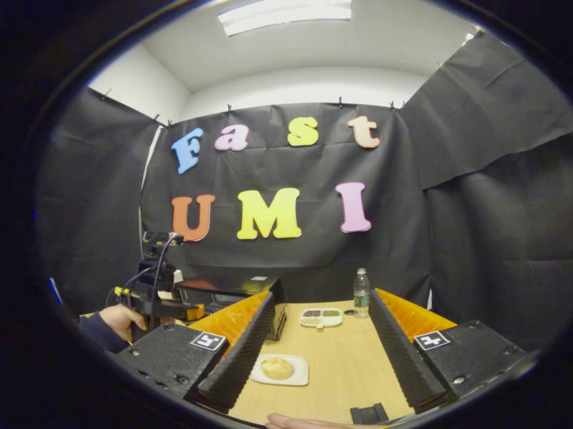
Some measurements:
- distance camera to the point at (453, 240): 0.624 m
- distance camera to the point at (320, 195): 1.046 m
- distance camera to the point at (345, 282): 0.883 m
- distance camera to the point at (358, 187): 0.990 m
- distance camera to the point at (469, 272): 0.484 m
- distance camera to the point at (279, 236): 1.021 m
